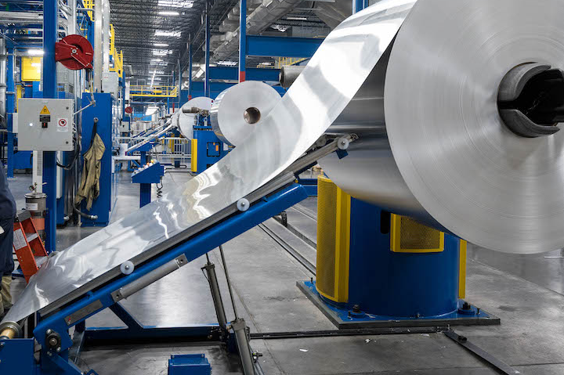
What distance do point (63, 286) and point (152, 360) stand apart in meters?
1.94

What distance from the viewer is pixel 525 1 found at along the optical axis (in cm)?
205

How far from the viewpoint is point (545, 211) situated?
2.12 m

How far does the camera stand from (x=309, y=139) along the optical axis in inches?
84.4

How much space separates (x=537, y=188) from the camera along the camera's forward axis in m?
2.10

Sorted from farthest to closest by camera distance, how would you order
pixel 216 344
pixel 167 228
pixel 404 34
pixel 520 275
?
1. pixel 520 275
2. pixel 216 344
3. pixel 167 228
4. pixel 404 34

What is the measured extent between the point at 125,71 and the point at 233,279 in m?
39.2

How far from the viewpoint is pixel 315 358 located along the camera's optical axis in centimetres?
441

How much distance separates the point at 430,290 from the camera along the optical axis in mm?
5290

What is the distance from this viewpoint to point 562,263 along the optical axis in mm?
8022

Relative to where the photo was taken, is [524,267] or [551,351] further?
[524,267]

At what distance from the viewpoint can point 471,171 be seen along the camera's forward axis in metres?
2.03

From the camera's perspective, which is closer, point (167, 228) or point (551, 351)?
point (167, 228)

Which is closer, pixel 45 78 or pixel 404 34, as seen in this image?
pixel 404 34

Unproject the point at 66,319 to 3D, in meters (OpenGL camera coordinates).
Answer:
(-0.93, -0.57, -2.23)

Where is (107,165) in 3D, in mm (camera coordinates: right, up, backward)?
(-3141, 391, -9171)

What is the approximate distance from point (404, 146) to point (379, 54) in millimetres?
358

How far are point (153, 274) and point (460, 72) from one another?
149 cm

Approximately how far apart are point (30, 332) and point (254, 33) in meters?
17.7

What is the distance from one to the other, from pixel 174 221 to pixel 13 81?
17367 millimetres

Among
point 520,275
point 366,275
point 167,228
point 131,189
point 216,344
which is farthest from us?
point 131,189

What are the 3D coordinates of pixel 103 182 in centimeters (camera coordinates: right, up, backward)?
(-324, 8, -924)

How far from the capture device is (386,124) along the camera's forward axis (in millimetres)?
1920
